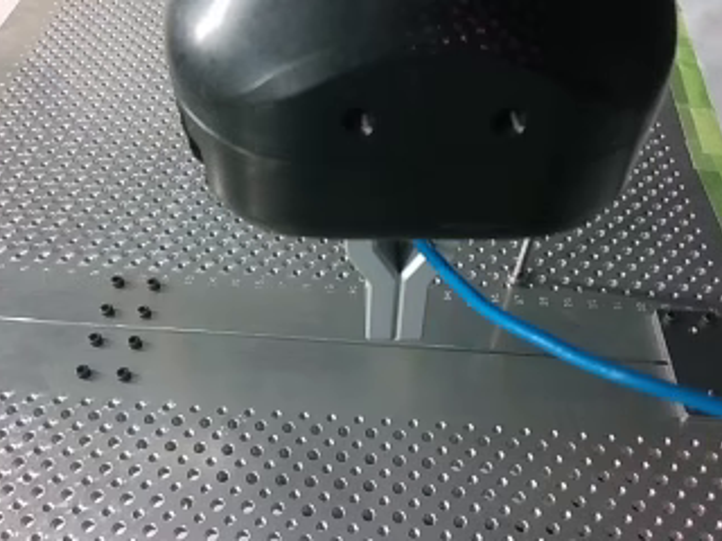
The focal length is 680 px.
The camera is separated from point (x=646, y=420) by 19.8 in.
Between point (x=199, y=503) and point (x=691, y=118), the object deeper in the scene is point (x=691, y=118).
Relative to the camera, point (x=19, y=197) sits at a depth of 25.1 in.
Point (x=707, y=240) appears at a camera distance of 24.9 in.
